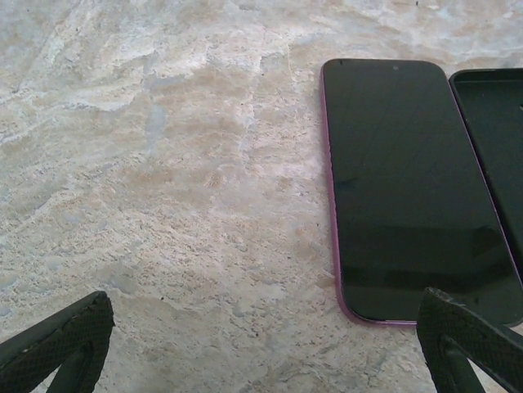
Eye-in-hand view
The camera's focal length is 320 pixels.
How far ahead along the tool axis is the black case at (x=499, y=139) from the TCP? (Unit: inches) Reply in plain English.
Ignoring sideways offset, the black case at (x=499, y=139) is ahead of the fingertips along the gripper's pointing direction by 3.5 inches.
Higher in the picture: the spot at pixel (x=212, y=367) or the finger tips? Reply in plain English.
In the picture, the finger tips appear higher than the spot at pixel (x=212, y=367).
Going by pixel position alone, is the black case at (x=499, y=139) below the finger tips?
No.
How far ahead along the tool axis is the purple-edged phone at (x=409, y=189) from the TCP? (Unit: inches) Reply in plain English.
Ignoring sideways offset, the purple-edged phone at (x=409, y=189) is ahead of the fingertips along the gripper's pointing direction by 2.3 inches.
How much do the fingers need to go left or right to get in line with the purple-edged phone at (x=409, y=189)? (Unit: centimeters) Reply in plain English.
Measured sideways from the fingers, the position of the purple-edged phone at (x=409, y=189) is 6.5 centimeters to the right.
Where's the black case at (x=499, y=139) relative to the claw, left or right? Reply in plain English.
The side of the gripper that the black case at (x=499, y=139) is on is the right.
